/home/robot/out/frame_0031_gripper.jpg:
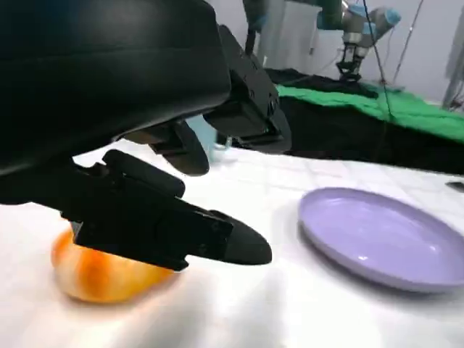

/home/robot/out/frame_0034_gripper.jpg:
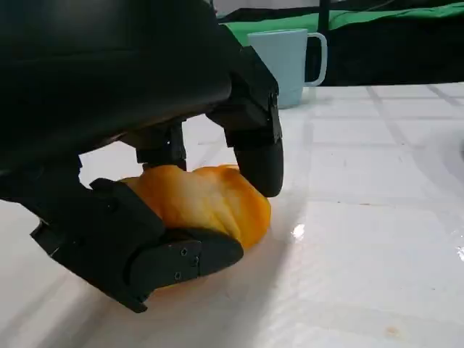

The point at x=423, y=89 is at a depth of 44 centimeters.
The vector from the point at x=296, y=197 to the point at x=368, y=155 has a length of 10 centimeters.
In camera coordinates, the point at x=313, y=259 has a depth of 15 centimeters.
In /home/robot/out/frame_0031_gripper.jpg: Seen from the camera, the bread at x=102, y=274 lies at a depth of 21 centimeters.
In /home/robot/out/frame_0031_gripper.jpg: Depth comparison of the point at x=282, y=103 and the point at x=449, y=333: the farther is the point at x=282, y=103.
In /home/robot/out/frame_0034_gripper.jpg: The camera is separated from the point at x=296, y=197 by 20 centimeters.
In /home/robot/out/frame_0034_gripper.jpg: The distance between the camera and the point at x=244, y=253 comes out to 16 centimeters.
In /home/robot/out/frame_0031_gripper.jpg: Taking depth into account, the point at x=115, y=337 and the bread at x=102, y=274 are 4 centimeters apart.
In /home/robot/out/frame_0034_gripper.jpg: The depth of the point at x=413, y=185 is 21 centimeters.
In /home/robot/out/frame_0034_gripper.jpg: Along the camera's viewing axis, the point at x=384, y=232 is 16 centimeters out.
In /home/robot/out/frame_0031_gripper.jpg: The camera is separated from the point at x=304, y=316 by 23 centimeters.
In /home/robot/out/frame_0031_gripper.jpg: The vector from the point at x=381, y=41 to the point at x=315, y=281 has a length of 218 centimeters.
